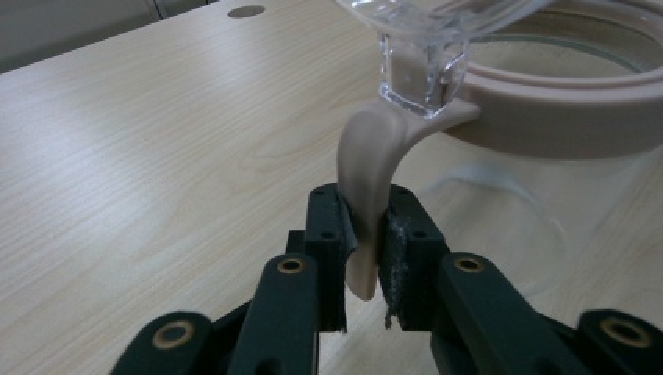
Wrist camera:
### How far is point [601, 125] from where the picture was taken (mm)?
61

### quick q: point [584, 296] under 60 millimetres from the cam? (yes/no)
no

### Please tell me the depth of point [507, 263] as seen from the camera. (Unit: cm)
15

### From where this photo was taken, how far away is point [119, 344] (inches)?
5

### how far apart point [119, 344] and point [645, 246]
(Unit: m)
0.23

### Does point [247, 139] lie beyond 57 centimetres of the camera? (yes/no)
no

